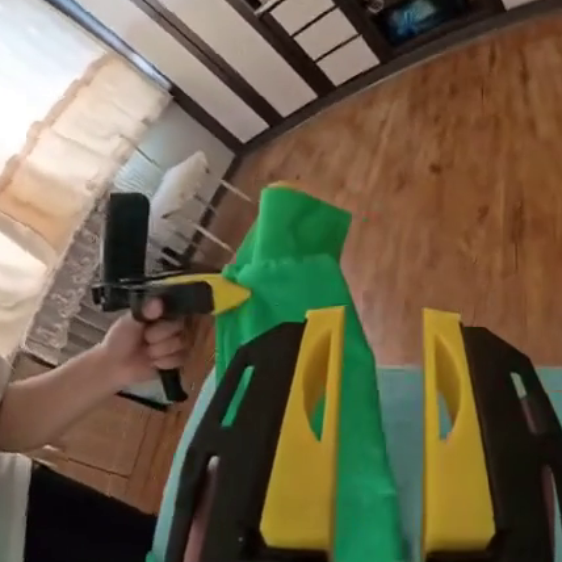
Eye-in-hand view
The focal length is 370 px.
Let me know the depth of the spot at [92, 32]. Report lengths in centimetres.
It's roughly 226.5 centimetres from the lens.
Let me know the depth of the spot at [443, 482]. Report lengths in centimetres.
It's roughly 5.9 centimetres from the lens.
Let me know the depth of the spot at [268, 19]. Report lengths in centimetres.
It's roughly 195.0 centimetres from the lens.
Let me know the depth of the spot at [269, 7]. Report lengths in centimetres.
It's roughly 186.0 centimetres from the lens.
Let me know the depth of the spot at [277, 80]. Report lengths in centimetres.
It's roughly 234.8 centimetres from the lens.
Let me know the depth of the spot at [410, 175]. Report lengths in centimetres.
It's roughly 138.9 centimetres from the lens.
